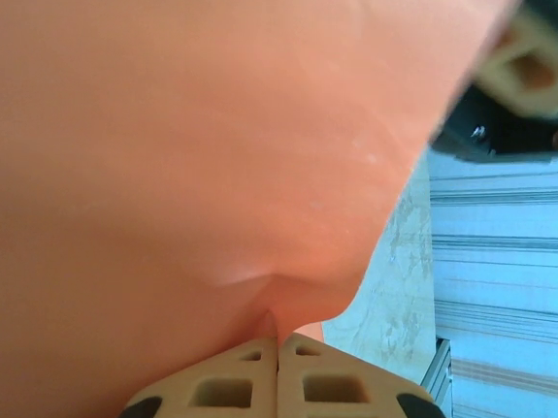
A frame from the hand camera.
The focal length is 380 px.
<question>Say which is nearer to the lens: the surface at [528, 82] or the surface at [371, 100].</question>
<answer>The surface at [528, 82].</answer>
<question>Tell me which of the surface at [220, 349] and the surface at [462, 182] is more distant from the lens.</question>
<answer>The surface at [462, 182].</answer>
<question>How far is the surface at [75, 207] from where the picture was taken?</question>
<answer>8.2 cm.</answer>
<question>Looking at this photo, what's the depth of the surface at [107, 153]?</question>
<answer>8.4 cm.</answer>
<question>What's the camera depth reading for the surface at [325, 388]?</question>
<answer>7.2 cm.</answer>
